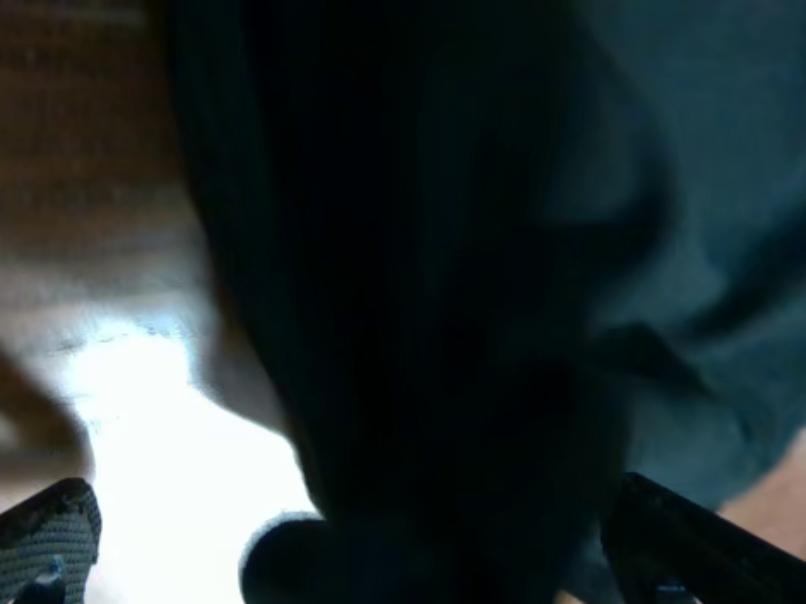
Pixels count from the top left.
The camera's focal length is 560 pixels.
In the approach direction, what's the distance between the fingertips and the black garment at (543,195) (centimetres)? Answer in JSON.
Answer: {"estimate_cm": 4}
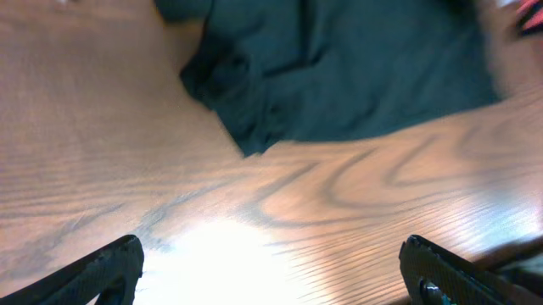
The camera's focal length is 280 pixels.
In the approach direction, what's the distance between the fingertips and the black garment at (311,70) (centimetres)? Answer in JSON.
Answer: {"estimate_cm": 27}
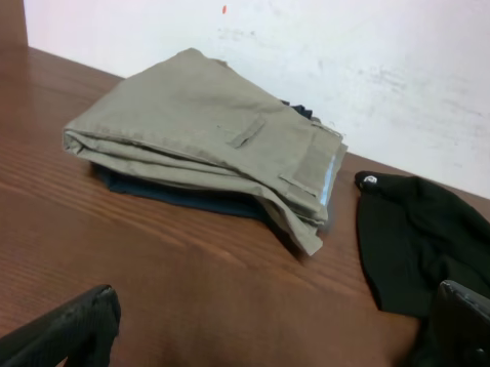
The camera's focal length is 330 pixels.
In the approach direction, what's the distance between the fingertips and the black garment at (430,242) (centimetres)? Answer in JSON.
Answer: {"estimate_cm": 27}
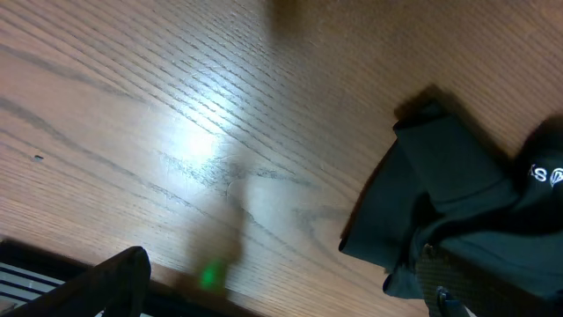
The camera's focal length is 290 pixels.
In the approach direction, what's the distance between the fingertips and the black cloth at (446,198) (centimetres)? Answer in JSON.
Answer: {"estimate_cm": 10}
